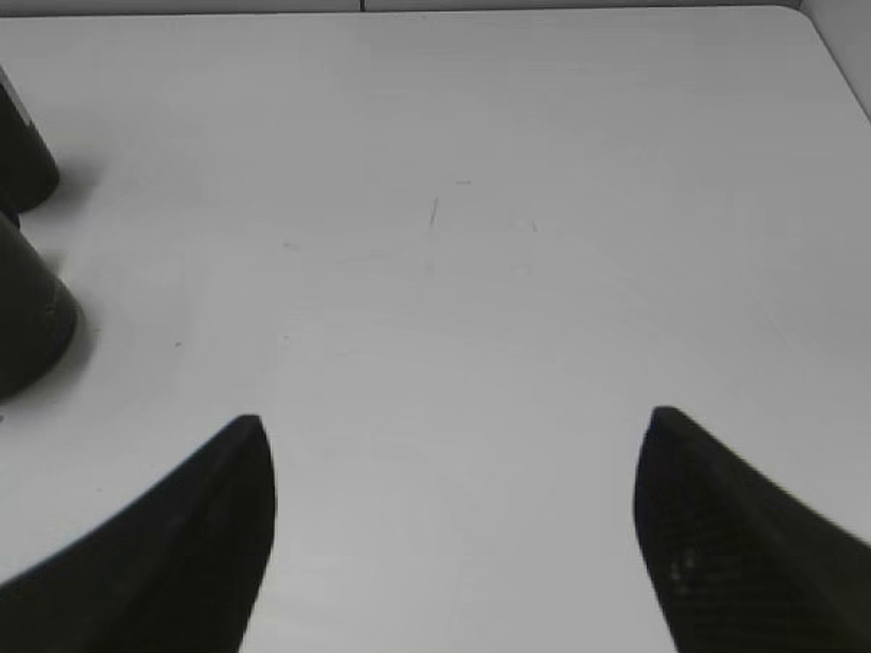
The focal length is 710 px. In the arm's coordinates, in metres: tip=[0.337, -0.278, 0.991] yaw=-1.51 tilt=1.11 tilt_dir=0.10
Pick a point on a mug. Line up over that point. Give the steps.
Mug: at (23, 319)
Spot straight below the gripper: below the picture
Error right in the picture ~ -0.227 m
Error up in the picture ~ 0.176 m
Picture right, in the arm's axes = (cos(yaw), sin(yaw)) = (cos(-1.51), sin(-1.51)) = (0.061, -0.998)
Picture up, in the arm's axes = (-sin(yaw), cos(yaw)) = (0.998, 0.061)
Move = error right * picture right + error up * picture up = -0.227 * (0.061, -0.998) + 0.176 * (0.998, 0.061) = (0.162, 0.237) m
New position = tip + move = (0.337, -0.278) + (0.162, 0.237) = (0.499, -0.041) m
Length of the move = sqrt(0.162**2 + 0.237**2) = 0.287 m
Already lined up (within 0.02 m)? 0.287 >= 0.02, so no
